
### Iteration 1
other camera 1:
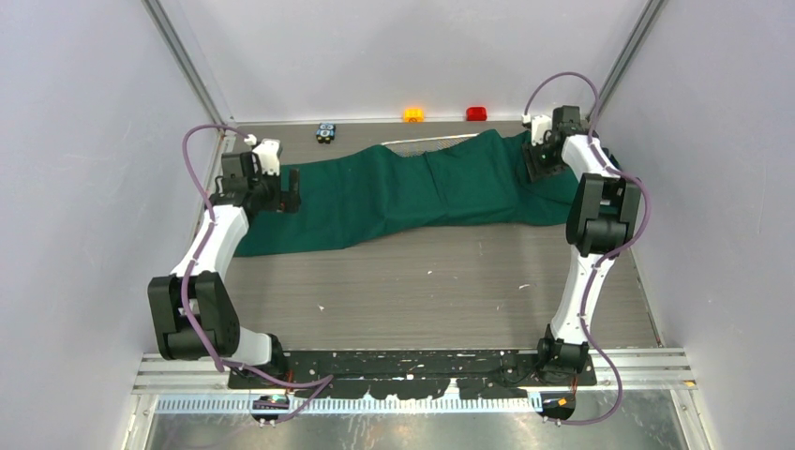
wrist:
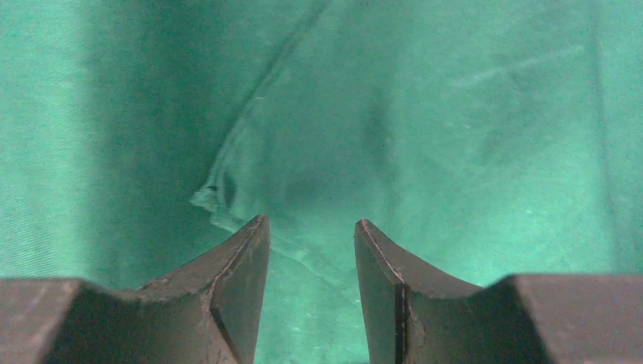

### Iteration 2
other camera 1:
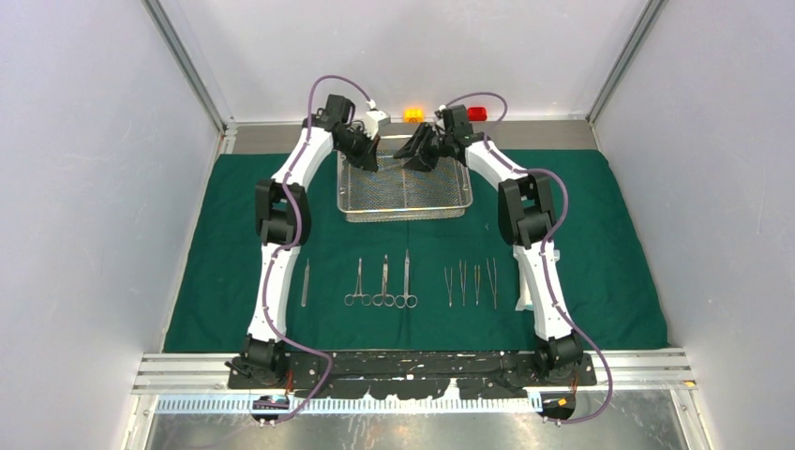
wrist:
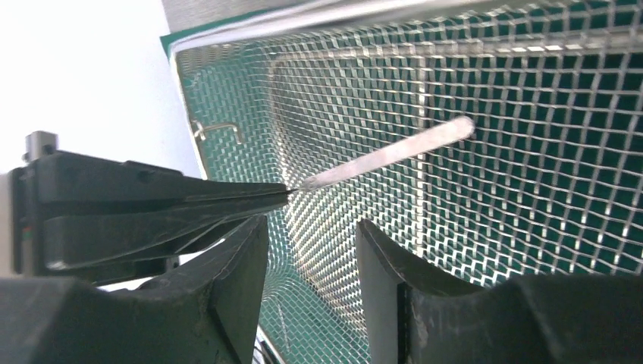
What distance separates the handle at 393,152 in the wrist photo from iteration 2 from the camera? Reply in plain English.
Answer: Looking through the camera, the handle at 393,152 in the wrist photo from iteration 2 is about 6.5in away.
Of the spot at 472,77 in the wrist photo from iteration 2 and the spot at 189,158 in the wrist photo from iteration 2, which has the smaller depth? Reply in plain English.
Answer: From the camera's viewpoint, the closer of the spot at 472,77 in the wrist photo from iteration 2 and the spot at 189,158 in the wrist photo from iteration 2 is the spot at 472,77 in the wrist photo from iteration 2.
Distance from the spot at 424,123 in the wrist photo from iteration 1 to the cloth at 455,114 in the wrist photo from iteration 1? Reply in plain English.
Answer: The straight-line distance between the cloth at 455,114 in the wrist photo from iteration 1 and the spot at 424,123 in the wrist photo from iteration 1 is 0.6in.
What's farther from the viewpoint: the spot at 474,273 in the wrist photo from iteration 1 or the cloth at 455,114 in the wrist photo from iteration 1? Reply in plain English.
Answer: Checking the spot at 474,273 in the wrist photo from iteration 1 against the cloth at 455,114 in the wrist photo from iteration 1, the farther from the camera turns out to be the spot at 474,273 in the wrist photo from iteration 1.
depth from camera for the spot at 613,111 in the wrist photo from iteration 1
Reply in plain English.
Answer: The range from the camera to the spot at 613,111 in the wrist photo from iteration 1 is 6.4in.
